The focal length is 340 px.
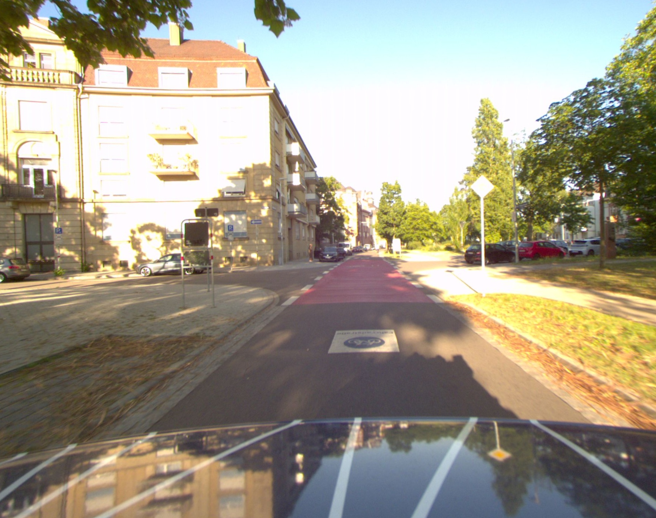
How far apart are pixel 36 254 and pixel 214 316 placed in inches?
1045

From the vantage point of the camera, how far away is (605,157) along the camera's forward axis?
10213 millimetres

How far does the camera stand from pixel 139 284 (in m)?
18.2

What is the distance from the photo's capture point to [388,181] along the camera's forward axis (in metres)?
43.2

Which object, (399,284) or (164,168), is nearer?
(399,284)

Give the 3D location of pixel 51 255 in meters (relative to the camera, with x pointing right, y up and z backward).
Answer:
(-20.39, 0.32, -27.53)

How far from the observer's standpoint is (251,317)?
838 cm

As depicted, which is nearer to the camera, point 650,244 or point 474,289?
point 474,289

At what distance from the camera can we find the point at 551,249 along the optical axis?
928 inches

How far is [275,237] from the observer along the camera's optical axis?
28396 mm

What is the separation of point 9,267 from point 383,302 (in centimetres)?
2449

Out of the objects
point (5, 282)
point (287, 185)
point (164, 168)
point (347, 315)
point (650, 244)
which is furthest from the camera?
point (287, 185)

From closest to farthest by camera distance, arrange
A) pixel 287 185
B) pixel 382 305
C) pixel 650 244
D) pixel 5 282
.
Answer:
pixel 382 305 < pixel 650 244 < pixel 5 282 < pixel 287 185

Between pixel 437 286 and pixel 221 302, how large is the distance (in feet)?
24.0

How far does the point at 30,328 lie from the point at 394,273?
1405cm

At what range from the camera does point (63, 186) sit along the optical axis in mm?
26977

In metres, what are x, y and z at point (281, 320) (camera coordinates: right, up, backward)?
(-1.01, -1.38, -7.92)

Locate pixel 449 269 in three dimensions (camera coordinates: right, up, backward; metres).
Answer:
(6.81, -0.57, -18.52)

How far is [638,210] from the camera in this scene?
17.7 m

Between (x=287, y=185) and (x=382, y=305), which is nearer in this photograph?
(x=382, y=305)

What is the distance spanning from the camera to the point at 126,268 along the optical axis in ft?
91.6

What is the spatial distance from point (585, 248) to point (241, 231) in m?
27.1

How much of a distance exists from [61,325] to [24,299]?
6.69 meters
